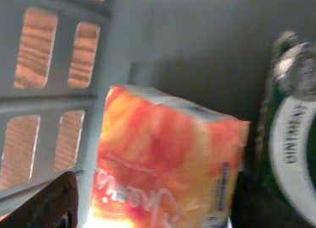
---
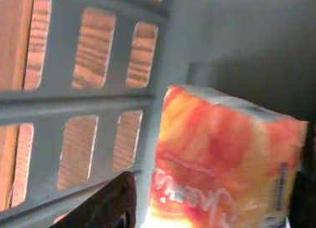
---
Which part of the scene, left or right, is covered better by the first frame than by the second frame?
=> Right
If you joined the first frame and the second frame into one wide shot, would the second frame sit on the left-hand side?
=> Yes
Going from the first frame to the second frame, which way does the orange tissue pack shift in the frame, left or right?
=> Right
